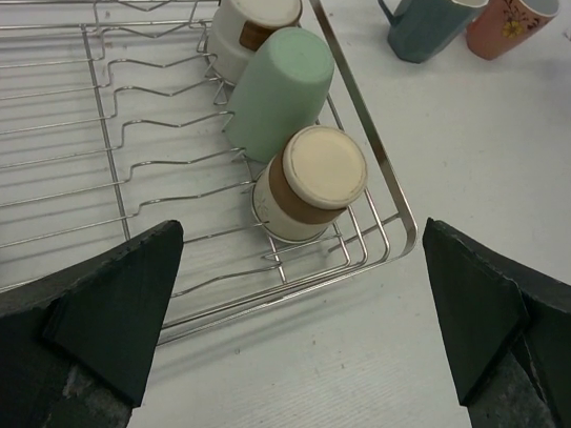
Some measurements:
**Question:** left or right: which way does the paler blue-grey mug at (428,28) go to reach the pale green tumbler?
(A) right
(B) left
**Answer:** (B)

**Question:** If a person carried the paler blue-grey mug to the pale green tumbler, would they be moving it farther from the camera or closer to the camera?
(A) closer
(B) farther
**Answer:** (A)

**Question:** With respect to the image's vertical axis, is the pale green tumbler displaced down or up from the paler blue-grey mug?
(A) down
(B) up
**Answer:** (A)

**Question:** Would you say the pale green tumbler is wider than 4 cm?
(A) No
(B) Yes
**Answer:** (B)

